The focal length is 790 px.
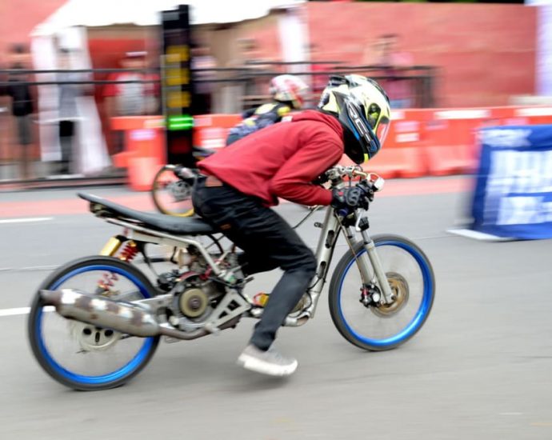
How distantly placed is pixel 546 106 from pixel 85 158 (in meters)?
8.26

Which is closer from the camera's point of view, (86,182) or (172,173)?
(172,173)

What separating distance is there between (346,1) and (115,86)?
9307mm

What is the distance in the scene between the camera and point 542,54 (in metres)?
16.7

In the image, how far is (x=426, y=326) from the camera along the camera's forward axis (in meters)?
5.47

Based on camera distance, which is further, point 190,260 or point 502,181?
point 502,181

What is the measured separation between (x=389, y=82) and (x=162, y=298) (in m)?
10.3

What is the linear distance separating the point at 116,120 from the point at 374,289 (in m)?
7.95

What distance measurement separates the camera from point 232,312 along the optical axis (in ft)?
14.9

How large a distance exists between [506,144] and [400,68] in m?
6.11

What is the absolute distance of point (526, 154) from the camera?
8.29 metres

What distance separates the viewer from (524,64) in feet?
70.5

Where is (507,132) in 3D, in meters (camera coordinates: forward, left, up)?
(8.27, -2.43, 0.92)

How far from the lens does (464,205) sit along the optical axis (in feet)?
29.2

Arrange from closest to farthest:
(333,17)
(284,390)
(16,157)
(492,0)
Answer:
(284,390) < (16,157) < (333,17) < (492,0)

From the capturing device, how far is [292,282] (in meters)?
4.48

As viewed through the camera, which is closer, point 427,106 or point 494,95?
point 427,106

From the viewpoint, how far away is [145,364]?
4473 millimetres

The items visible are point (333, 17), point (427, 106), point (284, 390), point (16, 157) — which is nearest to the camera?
point (284, 390)

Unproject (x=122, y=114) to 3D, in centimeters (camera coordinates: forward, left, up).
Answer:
(1233, 240, 164)

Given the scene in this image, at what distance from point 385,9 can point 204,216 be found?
16.8 m

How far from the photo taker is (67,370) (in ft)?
14.2

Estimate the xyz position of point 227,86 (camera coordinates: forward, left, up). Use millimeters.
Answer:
(12883, 791, 2176)
